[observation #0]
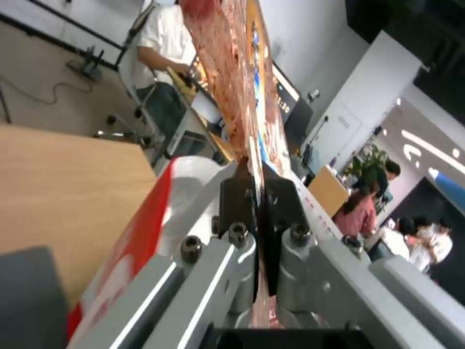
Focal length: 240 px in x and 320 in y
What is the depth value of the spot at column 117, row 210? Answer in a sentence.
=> That's 1.8 feet.
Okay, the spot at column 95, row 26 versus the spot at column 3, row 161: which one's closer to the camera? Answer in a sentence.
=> That would be the spot at column 3, row 161.
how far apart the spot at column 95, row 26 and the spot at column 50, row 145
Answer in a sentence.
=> It comes to 8.5 feet.
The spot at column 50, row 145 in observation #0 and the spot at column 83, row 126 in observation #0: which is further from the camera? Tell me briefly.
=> The spot at column 83, row 126 in observation #0, by depth.
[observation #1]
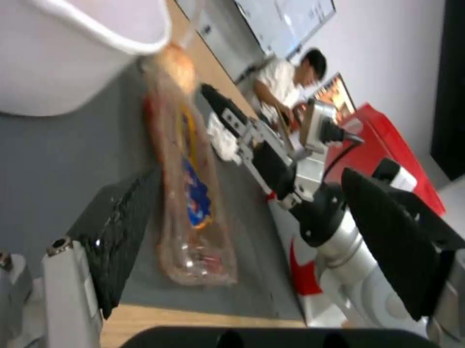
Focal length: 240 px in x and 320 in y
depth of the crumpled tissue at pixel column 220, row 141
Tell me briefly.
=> Somewhere near 1.4 feet.
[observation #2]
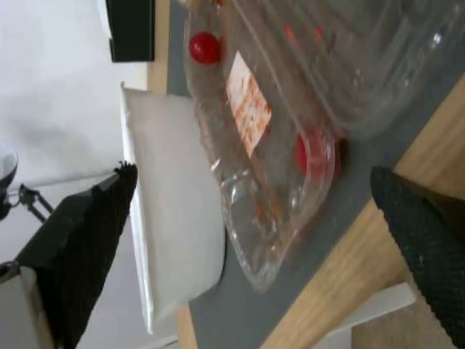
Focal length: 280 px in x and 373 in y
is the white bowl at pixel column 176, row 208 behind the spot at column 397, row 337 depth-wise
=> No
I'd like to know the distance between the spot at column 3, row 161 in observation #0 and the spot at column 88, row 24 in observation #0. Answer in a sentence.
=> My estimate is 8.7 feet.
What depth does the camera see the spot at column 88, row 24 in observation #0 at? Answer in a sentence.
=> I'd say 8.3 feet.
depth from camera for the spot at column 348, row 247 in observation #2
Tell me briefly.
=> Estimated at 0.5 feet.
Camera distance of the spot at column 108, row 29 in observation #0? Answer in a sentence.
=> The depth is 8.8 feet.
